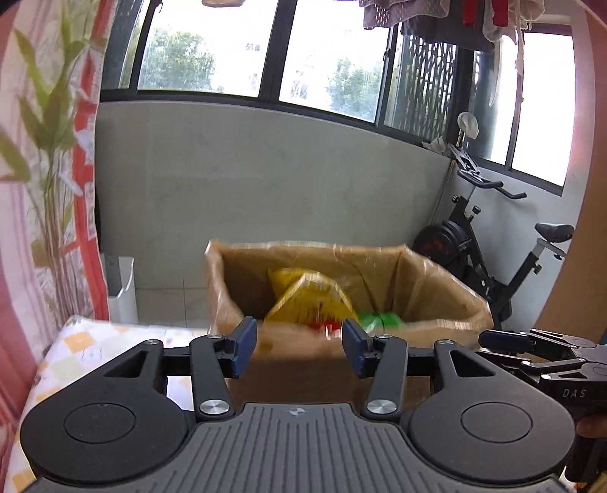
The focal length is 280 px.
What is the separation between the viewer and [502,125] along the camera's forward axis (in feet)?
4.787

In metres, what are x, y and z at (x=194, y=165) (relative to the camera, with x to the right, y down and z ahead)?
(-0.487, -0.441, 1.230)

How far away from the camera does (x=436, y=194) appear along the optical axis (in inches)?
72.60

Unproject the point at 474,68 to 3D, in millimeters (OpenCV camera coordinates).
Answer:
(1429, -1536, 1567)

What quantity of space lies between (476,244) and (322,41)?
1474 mm

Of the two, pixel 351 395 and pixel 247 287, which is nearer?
pixel 351 395

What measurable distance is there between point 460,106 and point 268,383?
2.388m

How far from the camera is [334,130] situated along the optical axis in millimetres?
1412

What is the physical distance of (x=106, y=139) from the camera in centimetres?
101.2

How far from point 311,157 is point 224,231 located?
1.956 feet

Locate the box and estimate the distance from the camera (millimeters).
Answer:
[436, 288], 350 millimeters

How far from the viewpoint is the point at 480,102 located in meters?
1.608

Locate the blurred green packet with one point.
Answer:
(381, 319)

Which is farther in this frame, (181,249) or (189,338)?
(181,249)

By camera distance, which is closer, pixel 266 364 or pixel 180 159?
pixel 266 364

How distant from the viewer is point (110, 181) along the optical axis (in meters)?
1.095

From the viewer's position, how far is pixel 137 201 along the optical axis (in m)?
1.187

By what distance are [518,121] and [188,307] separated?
246.0cm

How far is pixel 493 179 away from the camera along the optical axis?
1.498 m
